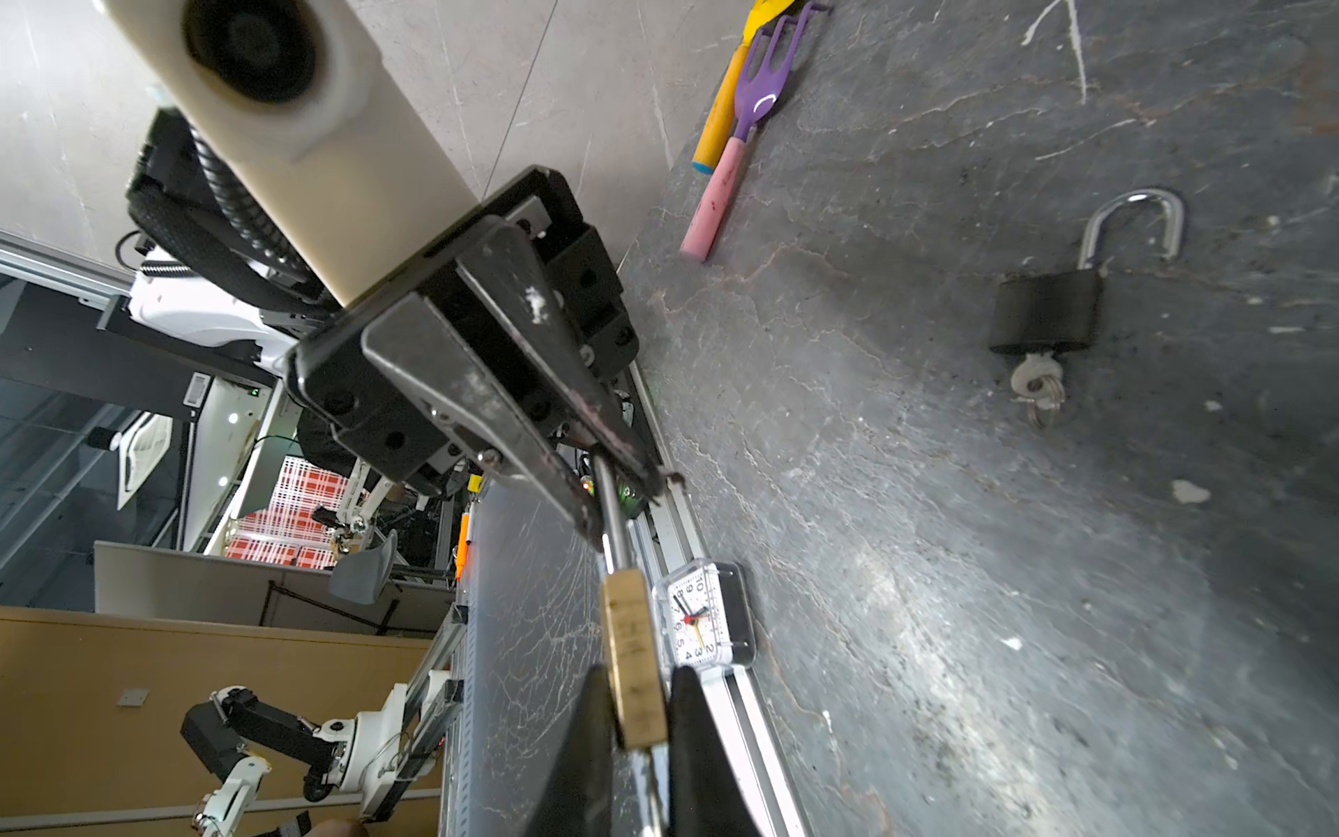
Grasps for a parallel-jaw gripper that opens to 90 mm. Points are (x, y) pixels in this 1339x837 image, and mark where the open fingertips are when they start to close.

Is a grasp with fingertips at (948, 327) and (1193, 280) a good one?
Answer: Yes

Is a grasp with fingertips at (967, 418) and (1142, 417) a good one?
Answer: No

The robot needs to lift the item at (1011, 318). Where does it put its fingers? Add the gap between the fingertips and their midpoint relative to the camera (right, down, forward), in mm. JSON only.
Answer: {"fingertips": [[969, 348], [1135, 338]], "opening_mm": 54, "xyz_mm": [165, -29, 191]}

